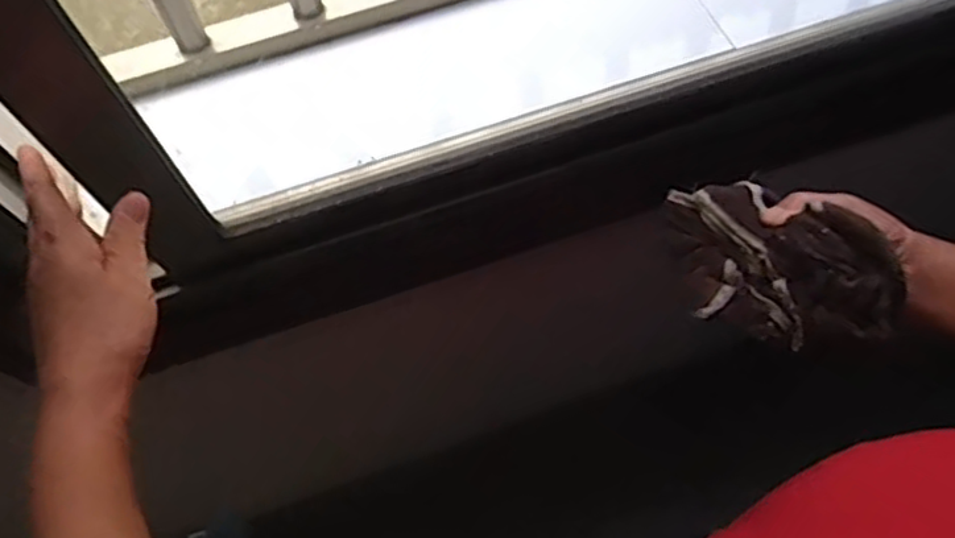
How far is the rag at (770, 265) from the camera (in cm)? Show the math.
Opposite edges: (665, 217), (906, 284)
True span ≈ 17.1 cm
Span in the image = √((906 - 665)² + (284 - 217)²) = 250 px
Focal length ≈ 800 px
Depth = focal length · true span / span in the image = 800 · 17.1 / 250 = 54.7 cm
